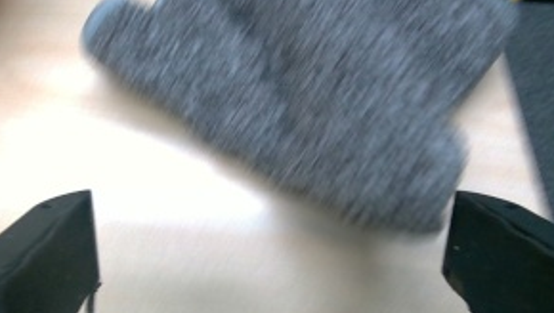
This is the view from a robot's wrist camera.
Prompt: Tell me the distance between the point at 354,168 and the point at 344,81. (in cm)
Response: 2.5 centimetres

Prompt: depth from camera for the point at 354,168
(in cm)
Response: 11.1 centimetres

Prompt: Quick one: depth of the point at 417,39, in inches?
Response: 6.2 inches

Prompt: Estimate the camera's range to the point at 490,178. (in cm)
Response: 15.8 centimetres

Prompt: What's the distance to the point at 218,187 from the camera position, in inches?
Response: 5.8 inches

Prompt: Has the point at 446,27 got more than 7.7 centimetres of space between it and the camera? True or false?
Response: true

